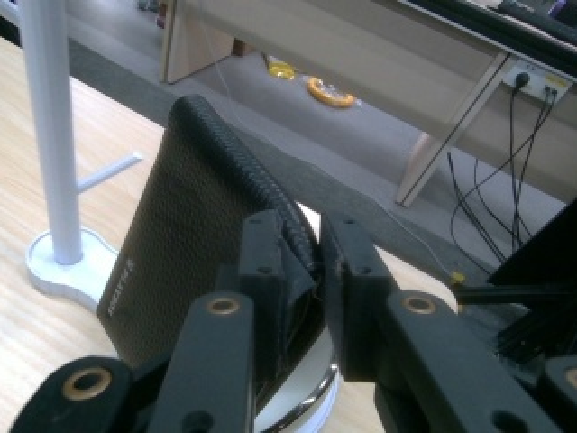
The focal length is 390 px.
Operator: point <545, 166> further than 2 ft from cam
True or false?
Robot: true
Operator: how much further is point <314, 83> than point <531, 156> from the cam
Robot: about 2.8 ft
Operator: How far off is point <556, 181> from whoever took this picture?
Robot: about 4.6 ft
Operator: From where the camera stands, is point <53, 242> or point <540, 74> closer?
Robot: point <53, 242>
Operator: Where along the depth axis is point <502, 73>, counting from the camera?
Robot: about 4.3 ft
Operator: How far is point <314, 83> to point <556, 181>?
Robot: about 4.3 ft
